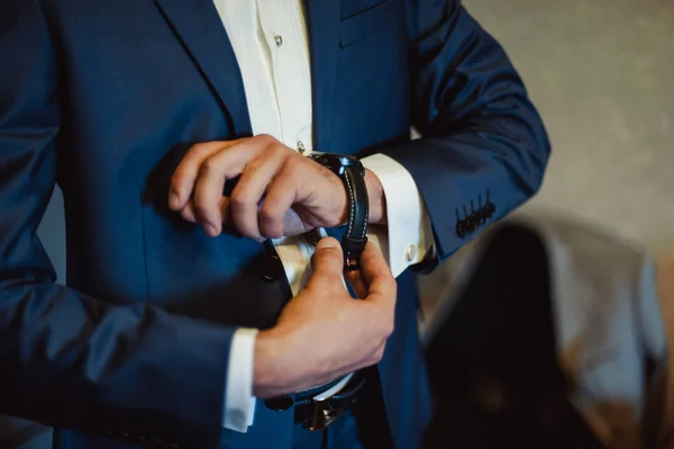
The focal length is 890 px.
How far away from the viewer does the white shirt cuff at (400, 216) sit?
25.6 inches.

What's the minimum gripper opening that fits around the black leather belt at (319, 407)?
1.2 inches.

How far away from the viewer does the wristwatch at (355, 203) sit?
23.7 inches.

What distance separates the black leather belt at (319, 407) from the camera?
27.5 inches.

